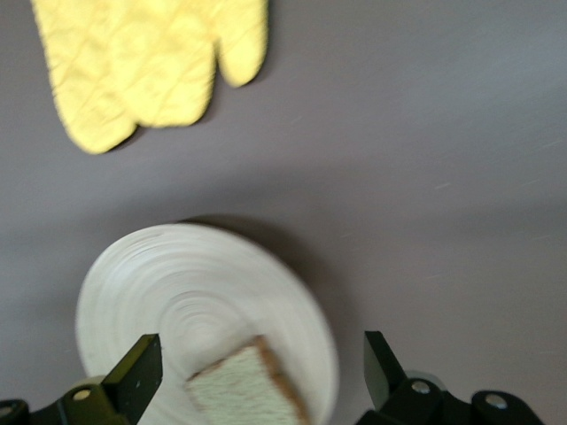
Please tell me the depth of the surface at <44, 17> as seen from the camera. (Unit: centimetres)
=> Somewhere near 35 centimeters.
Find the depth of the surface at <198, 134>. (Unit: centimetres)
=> Looks like 36 centimeters.
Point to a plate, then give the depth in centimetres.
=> <177, 283>, 38 centimeters
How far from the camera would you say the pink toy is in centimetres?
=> I can't answer that: there isn't a pink toy in the photo.
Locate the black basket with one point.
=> The camera can't see the black basket from here.
